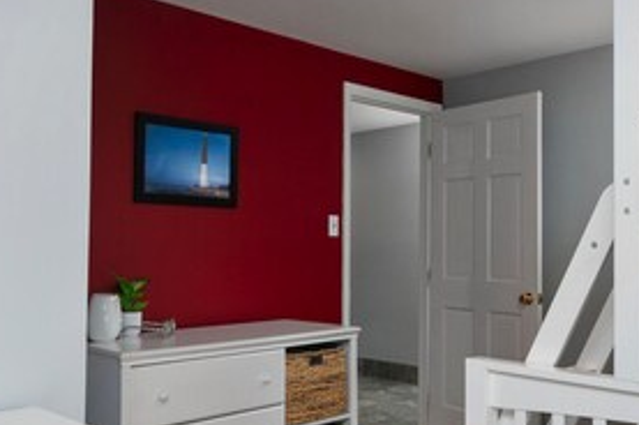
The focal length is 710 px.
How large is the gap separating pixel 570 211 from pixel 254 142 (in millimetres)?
1820

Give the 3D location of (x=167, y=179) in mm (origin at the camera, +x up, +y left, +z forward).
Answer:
(143, 676, 3116)

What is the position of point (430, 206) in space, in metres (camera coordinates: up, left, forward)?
(0.03, -0.69, 4.49)

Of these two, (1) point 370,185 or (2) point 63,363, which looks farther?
(1) point 370,185

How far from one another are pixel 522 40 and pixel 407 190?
2683mm

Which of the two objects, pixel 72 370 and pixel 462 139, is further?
pixel 462 139

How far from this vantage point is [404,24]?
350 centimetres

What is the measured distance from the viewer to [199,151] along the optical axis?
3.25 m

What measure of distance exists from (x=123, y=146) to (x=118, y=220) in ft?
1.02

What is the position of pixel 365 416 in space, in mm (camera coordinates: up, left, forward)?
(-1443, -320, 4917)

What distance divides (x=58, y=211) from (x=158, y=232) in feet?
4.49

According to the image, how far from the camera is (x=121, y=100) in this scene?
9.77ft

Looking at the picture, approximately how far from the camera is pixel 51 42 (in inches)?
68.2

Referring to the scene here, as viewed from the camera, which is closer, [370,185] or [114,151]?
[114,151]

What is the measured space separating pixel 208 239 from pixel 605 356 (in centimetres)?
188

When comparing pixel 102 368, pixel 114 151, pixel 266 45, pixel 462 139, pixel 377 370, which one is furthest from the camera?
pixel 377 370

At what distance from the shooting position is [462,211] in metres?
4.31

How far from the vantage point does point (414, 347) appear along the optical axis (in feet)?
20.3

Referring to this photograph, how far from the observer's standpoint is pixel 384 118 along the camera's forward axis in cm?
608

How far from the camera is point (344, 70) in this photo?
13.2ft

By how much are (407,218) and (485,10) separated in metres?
3.22

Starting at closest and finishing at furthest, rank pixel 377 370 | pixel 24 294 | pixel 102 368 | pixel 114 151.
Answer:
pixel 24 294
pixel 102 368
pixel 114 151
pixel 377 370

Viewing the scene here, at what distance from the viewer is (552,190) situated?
4.07 metres
